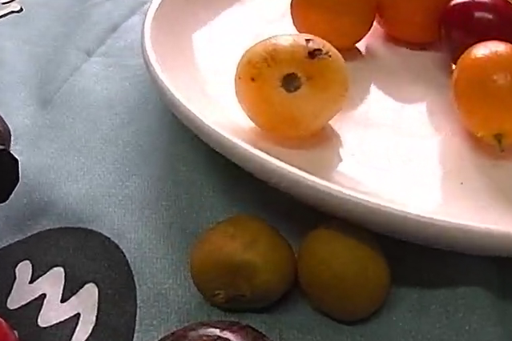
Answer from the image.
**How wide does the hand have to open to take the yellow-green fruit near 239,264? Reply in plain English.**
Edge to edge, the yellow-green fruit near 239,264 spans 2.7 centimeters.

**What's the length of the vector from the white plate near 396,166 to the red fruit near 476,18? Reply in plain English.**
The distance separating the white plate near 396,166 and the red fruit near 476,18 is roughly 7.6 centimeters.

**which is deeper the yellow-green fruit near 239,264 or the white plate
Reply in plain English.**
Of the two, the yellow-green fruit near 239,264 and the white plate, the farther is the white plate.

